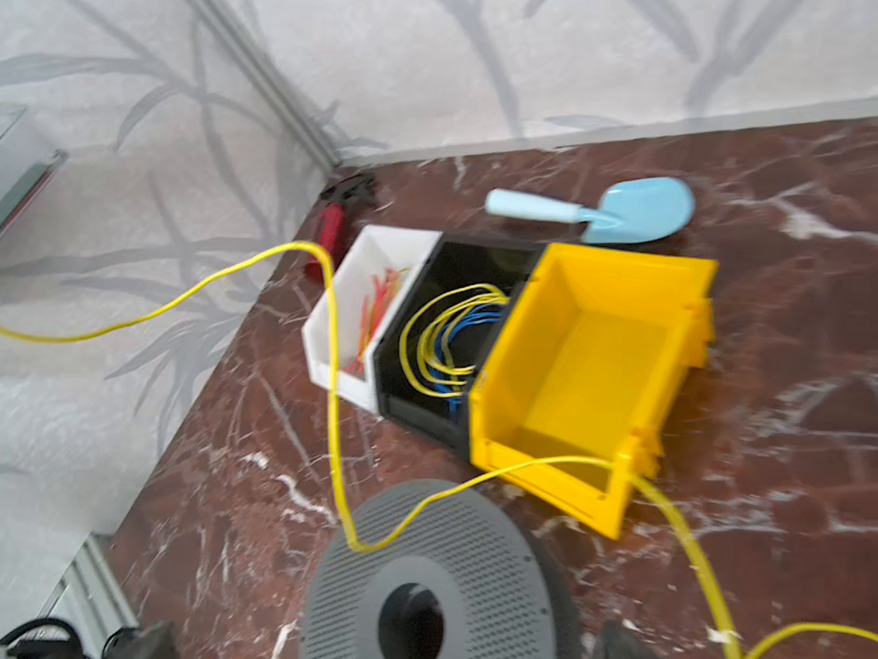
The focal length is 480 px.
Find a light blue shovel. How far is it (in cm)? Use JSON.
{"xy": [643, 211], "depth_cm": 44.2}
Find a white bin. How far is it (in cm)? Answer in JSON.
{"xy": [385, 249], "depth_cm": 56.6}
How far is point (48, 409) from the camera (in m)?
0.69
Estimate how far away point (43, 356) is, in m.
0.68
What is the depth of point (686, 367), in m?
0.37
